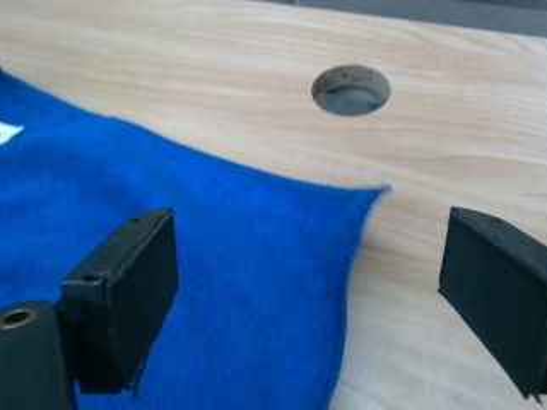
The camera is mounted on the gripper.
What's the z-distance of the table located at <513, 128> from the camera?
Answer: 20.5 centimeters.
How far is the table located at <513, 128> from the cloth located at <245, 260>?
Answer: 16.6 centimeters.
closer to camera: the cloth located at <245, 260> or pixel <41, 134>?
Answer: The cloth located at <245, 260>.
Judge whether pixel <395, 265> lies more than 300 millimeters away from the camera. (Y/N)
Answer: N.
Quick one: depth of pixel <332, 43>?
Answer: 26.7 centimeters.
